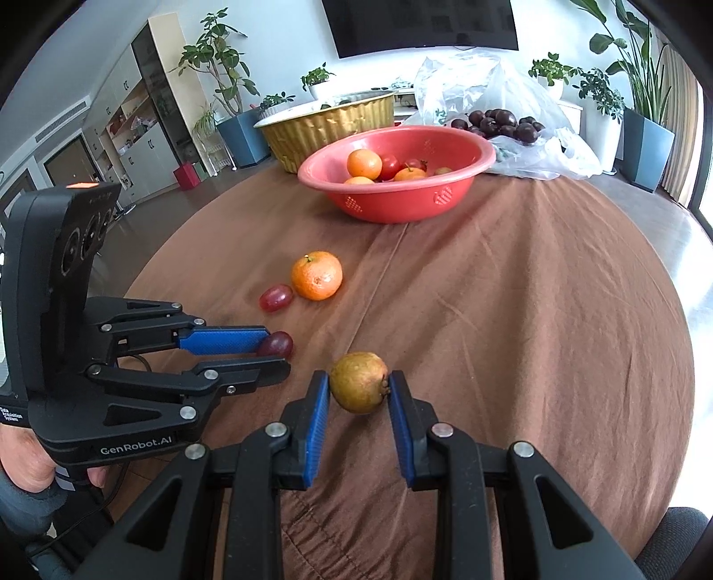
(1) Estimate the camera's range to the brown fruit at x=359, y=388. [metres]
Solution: Somewhere near 0.111 m.
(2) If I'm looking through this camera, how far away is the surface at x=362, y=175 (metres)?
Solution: It's about 0.254 m away.
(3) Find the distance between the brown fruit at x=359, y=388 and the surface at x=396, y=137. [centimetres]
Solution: Around 31.6 cm, point to point.
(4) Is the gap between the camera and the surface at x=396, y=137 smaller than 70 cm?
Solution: yep
